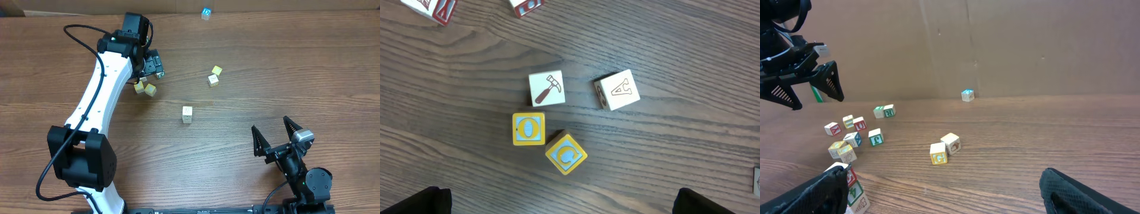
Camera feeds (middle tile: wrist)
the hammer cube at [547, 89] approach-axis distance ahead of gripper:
12 cm
